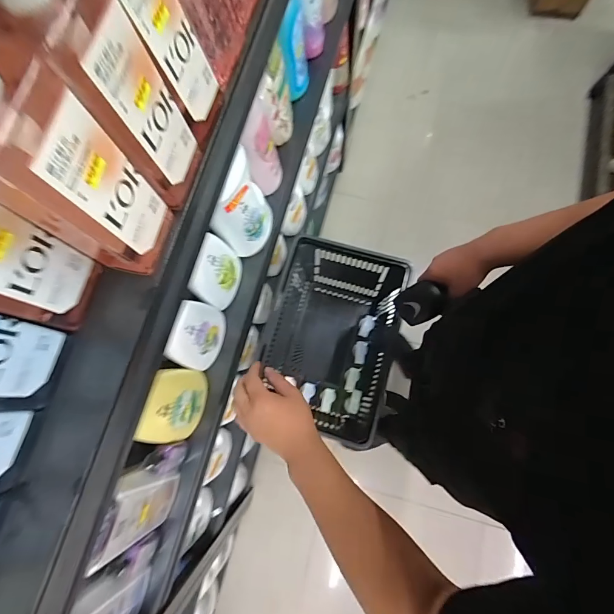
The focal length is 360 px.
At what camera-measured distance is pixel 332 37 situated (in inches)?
38.64

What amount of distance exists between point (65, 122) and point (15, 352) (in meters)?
0.171

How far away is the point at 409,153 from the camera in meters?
2.200

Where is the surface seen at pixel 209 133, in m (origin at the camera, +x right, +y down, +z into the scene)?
(-0.101, -0.179, 0.370)

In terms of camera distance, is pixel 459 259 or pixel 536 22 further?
pixel 536 22

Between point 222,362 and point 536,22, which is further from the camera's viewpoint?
point 536,22

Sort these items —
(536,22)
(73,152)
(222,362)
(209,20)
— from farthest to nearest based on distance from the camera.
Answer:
(536,22), (222,362), (209,20), (73,152)

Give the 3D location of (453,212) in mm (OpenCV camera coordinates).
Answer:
(1027, -661, 2508)

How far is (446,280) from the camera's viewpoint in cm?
60.6

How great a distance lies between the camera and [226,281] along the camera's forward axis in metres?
0.625

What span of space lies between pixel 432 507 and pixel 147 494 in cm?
123.8

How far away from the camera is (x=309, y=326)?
1133 millimetres

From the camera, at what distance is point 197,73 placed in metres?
0.326

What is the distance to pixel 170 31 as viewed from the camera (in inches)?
11.17

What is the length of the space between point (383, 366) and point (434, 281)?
33.1 cm

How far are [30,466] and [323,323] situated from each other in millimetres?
893

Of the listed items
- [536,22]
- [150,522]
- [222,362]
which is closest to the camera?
[150,522]

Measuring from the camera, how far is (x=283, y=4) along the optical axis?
0.587 m

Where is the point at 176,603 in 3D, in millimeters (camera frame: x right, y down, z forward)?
(-255, 583, 702)

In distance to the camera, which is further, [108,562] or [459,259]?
[459,259]

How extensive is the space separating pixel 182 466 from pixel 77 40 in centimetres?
60.0

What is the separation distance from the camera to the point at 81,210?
232 millimetres

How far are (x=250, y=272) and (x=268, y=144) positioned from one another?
0.241 m
